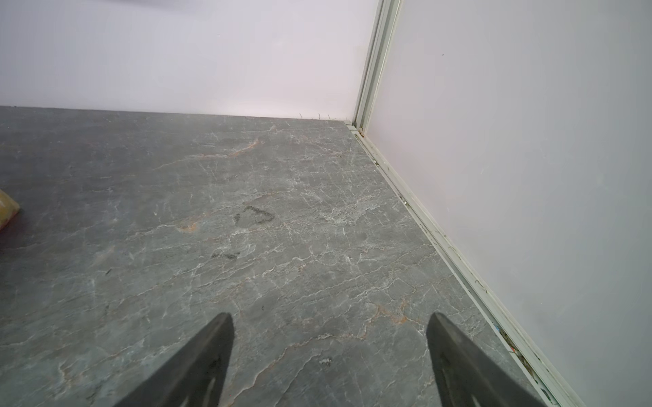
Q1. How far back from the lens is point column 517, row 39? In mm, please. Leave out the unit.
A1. 278

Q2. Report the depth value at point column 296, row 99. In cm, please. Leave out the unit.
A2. 53.4

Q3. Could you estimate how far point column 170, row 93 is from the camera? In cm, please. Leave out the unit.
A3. 45.3

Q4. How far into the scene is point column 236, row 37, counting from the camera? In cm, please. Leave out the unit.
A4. 43.5

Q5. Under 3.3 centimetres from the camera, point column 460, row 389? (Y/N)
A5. N.

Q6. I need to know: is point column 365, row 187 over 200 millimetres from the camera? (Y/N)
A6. Y.

